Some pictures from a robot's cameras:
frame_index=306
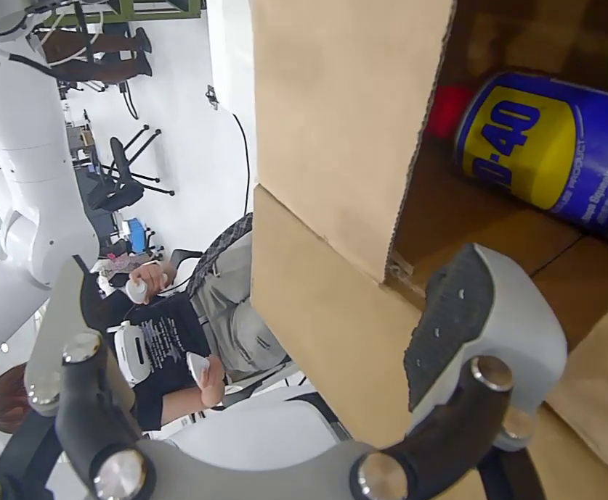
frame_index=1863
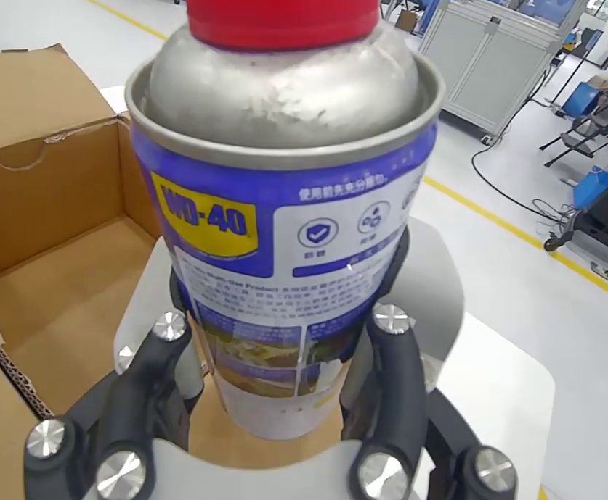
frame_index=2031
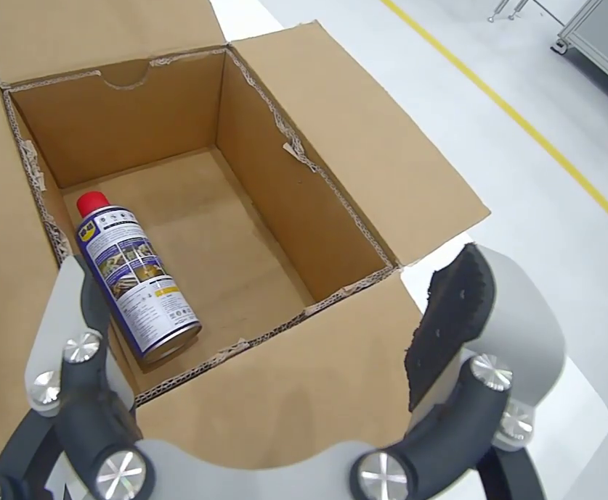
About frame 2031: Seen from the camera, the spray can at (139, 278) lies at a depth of 31.5 centimeters.
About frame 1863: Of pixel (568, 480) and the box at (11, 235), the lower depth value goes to the box at (11, 235).
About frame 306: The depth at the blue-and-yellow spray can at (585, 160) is 15.9 centimeters.
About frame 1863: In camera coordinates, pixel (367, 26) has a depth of 6.1 centimeters.
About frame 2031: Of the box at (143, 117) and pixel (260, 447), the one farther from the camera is the box at (143, 117).
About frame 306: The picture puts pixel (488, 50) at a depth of 22.7 centimeters.
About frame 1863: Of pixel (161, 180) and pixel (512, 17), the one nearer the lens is pixel (161, 180).
